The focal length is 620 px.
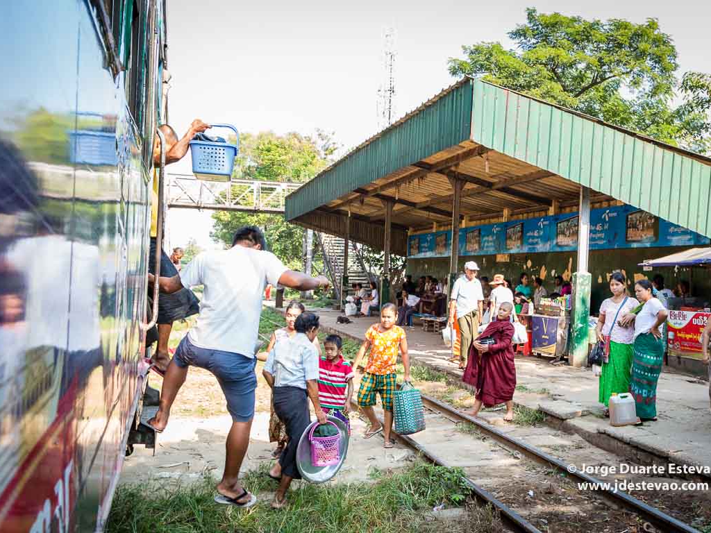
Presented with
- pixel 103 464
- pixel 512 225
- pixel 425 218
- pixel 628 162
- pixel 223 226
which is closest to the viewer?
pixel 103 464

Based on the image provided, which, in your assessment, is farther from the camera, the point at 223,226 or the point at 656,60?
the point at 223,226

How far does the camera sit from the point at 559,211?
1554 cm

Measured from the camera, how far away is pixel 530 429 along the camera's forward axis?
738 cm

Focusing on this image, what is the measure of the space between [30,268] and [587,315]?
11.4m

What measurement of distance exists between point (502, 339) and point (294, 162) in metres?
35.5

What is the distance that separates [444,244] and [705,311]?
11.4 metres

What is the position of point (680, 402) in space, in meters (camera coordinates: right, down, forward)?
(4.38, 1.84, 8.22)

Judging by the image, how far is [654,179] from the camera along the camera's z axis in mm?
10653

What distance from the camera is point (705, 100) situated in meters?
13.9

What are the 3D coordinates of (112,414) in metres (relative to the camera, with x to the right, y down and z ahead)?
(-0.87, 0.53, 2.22)

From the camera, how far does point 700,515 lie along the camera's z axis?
4.82m

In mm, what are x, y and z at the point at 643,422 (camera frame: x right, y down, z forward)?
(3315, 1799, 7022)

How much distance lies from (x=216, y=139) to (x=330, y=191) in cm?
1343

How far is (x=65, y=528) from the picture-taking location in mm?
1316

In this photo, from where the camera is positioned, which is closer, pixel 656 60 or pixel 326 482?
pixel 326 482

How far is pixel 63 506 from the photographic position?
130 centimetres

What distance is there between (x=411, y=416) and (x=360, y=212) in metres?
17.1

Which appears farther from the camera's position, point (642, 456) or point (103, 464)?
point (642, 456)

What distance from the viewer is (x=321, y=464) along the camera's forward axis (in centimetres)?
474

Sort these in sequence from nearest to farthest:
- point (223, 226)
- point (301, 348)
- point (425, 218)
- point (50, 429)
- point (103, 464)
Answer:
point (50, 429) < point (103, 464) < point (301, 348) < point (425, 218) < point (223, 226)

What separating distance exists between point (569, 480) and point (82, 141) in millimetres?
5265

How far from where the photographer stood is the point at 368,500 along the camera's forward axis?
4.72 m
